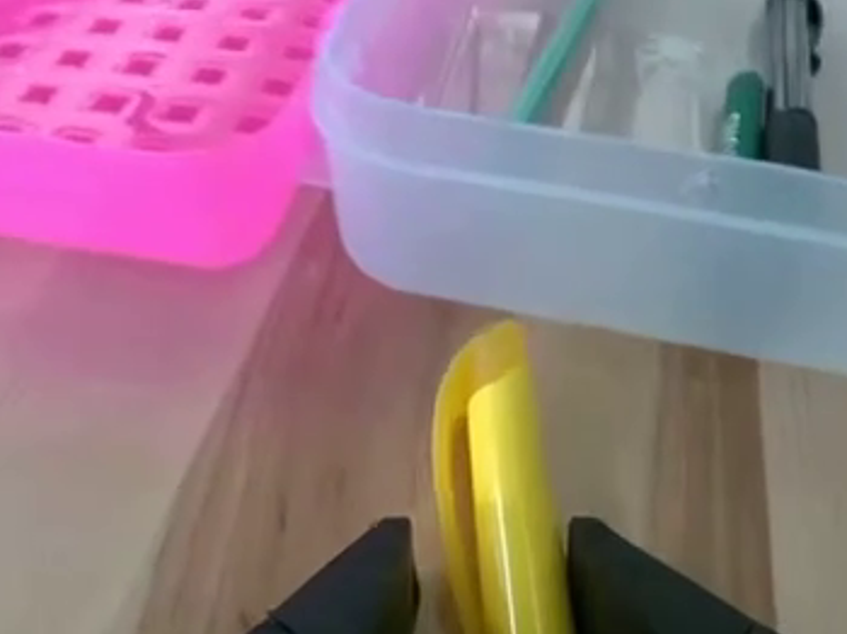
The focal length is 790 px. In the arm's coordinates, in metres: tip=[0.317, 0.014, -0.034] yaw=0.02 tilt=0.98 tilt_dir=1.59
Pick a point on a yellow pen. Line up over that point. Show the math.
Yellow pen: pixel (504, 555)
Spot straight below the gripper: (494, 564)
Gap right in the picture ≈ 0.000 m
Gap up in the picture ≈ -0.006 m
Picture right, in the arm's axes = (cos(yaw), sin(yaw)) = (cos(0.02), sin(0.02)) = (1.000, 0.020)
Picture up, in the arm's axes = (-sin(yaw), cos(yaw)) = (-0.020, 1.000)
Move = gap right × picture right + gap up × picture up = 0.000 × (1.000, 0.020) + (-0.006) × (-0.020, 1.000) = (0.000, -0.006) m
Goal = tip + move = (0.317, 0.014) + (0.000, -0.006) = (0.317, 0.008) m
Length of the move = √(0.000² + (-0.006)²) = 0.006 m
Lined up before the move (within 0.02 m)? 0.006 < 0.02, so yes
